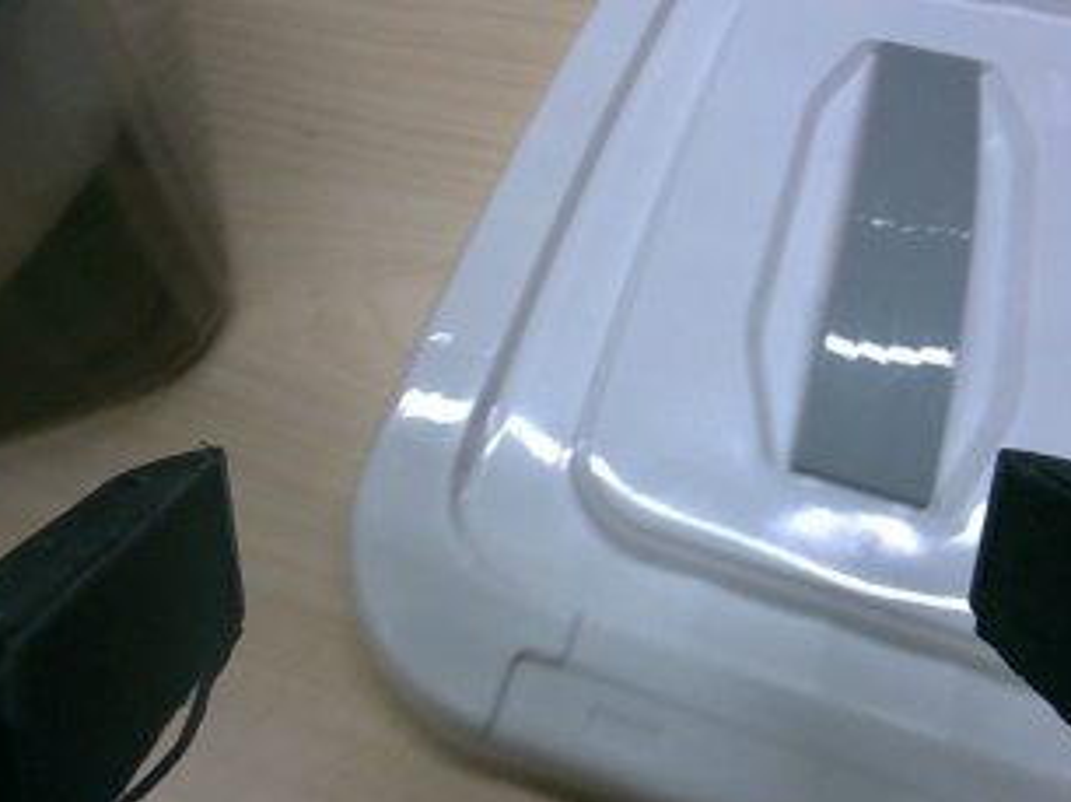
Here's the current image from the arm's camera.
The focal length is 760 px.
how far away is the grey handle strip located at [876, 401] from the camera in this shot
Use cm. Tell me briefly. Somewhere near 15.2 cm.
The grey handle strip located at [876, 401]: how wide in cm? Tell me briefly. 2.7 cm wide.
